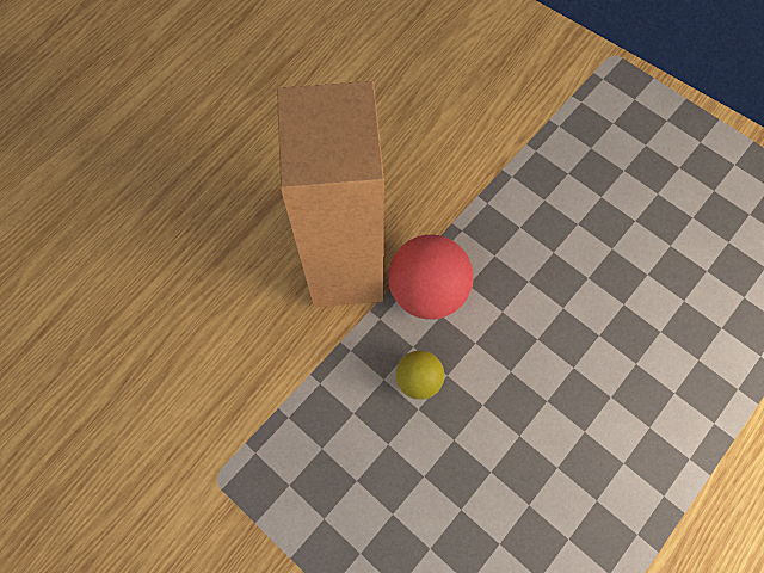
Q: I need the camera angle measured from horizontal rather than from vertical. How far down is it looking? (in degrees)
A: 69
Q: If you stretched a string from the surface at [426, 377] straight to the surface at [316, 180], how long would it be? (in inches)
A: 7.9
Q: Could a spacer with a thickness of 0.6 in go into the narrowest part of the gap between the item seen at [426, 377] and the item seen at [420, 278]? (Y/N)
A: Y.
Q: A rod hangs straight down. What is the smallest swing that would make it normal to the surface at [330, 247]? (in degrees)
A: 90
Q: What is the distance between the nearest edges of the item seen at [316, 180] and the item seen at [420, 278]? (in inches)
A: 0.2
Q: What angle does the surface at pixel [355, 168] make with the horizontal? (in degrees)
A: 0
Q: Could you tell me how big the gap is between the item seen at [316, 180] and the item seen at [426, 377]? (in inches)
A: 2.2
